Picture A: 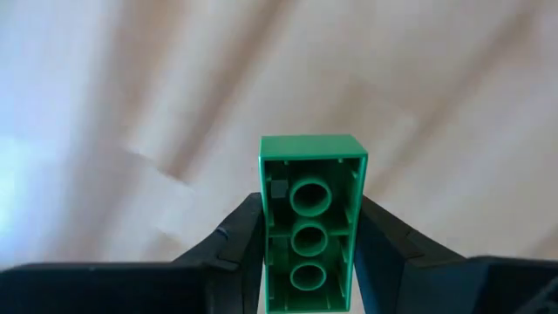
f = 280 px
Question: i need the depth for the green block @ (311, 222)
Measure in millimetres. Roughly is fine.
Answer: 87

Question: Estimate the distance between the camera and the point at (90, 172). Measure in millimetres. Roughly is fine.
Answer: 188

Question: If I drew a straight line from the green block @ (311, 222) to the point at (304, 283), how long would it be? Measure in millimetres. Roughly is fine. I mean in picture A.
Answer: 25

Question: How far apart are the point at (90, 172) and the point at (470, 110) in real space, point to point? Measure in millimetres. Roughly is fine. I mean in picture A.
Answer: 231

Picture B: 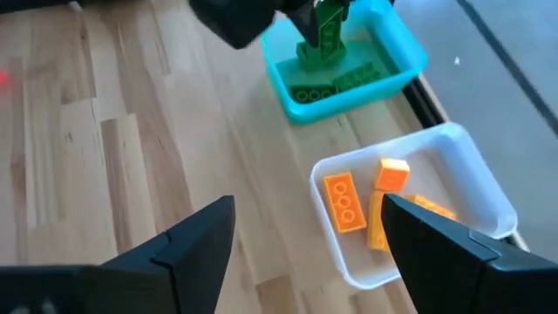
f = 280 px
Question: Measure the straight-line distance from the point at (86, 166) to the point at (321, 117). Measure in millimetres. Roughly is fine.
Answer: 298

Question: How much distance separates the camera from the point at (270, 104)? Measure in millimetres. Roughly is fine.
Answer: 387

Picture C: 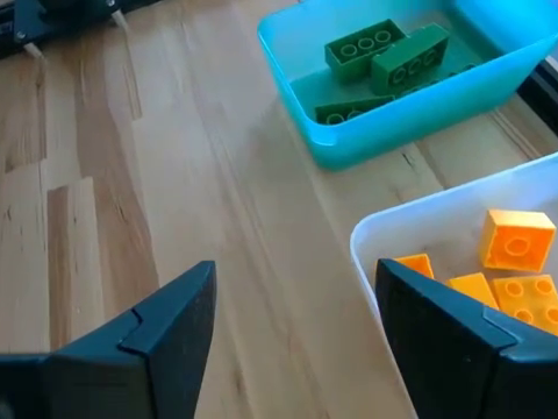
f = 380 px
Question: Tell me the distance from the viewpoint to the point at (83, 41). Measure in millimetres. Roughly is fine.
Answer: 427

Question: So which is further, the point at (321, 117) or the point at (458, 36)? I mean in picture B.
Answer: point at (458, 36)

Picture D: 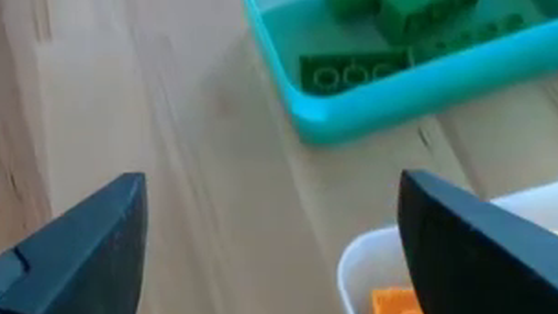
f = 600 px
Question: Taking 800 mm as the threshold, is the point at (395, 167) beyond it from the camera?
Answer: no

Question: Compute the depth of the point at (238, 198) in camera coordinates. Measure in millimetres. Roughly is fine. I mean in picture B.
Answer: 338

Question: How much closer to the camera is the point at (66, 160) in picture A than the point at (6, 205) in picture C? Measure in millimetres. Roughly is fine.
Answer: 142

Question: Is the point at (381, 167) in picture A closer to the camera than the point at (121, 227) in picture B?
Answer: yes

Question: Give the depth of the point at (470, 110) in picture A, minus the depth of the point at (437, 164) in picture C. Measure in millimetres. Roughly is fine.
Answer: -153

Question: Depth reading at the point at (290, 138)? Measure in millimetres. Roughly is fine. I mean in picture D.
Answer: 346

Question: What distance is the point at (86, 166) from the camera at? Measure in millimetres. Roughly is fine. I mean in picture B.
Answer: 338

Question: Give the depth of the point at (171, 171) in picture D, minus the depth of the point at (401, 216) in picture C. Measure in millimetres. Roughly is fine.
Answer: 121

